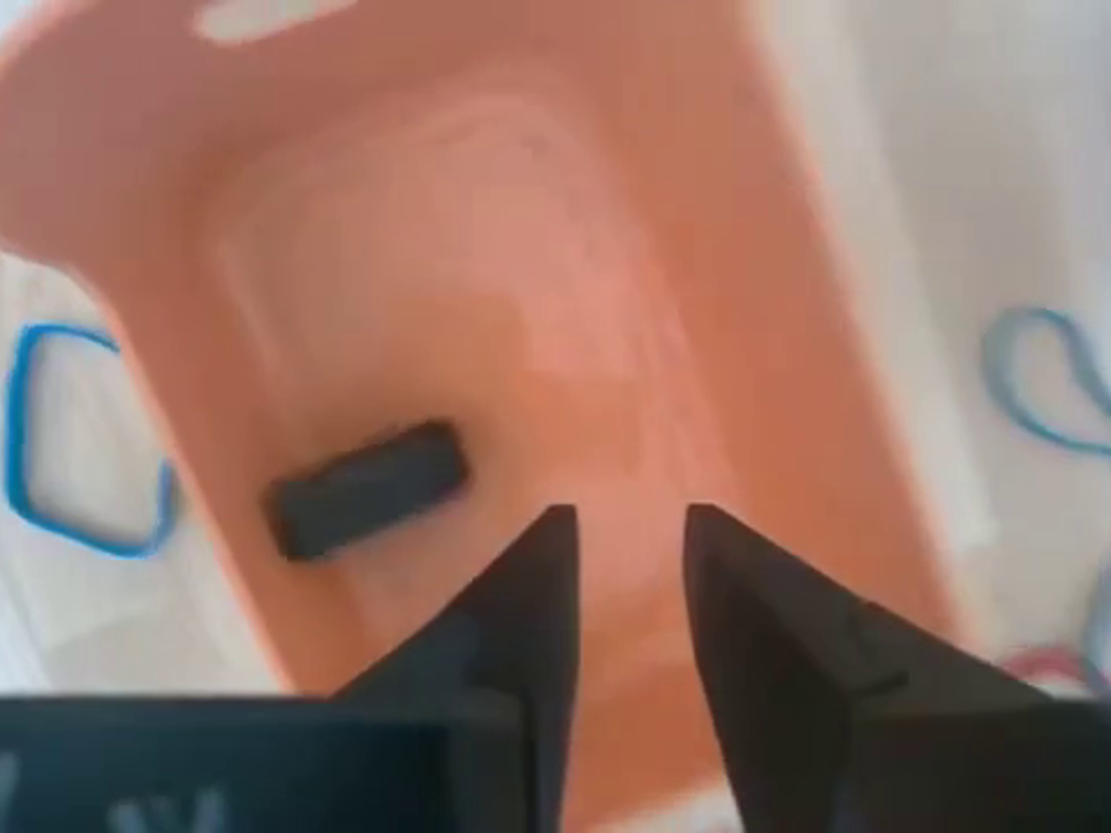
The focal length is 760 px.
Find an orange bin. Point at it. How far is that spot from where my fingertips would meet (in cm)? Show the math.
Where the fingertips would meet: pixel (616, 542), depth ≈ 10.9 cm
Orange bin: pixel (420, 209), depth ≈ 20.7 cm
Forward = object depth − fingertip depth = 20.7 − 10.9 = 9.8 cm
Right of the fingertips ≈ -4.4 cm
Down from the fingertips ≈ -7.5 cm
Distance = √(forward² + right² + down²) = √(9.8² + (-4.4)² + (-7.5)²) = 13.1 cm
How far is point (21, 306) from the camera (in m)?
0.20
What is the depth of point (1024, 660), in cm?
24.7
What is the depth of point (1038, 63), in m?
0.22
